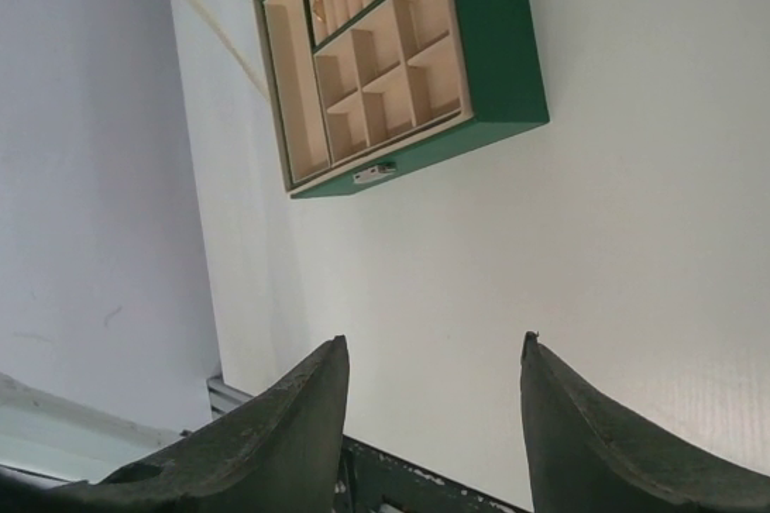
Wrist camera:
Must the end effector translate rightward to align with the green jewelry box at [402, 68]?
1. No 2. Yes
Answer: 1
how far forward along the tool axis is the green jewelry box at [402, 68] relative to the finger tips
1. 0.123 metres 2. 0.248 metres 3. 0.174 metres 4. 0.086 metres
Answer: 2
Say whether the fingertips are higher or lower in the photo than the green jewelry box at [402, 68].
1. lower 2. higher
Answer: 1
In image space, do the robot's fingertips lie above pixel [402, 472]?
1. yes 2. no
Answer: 1
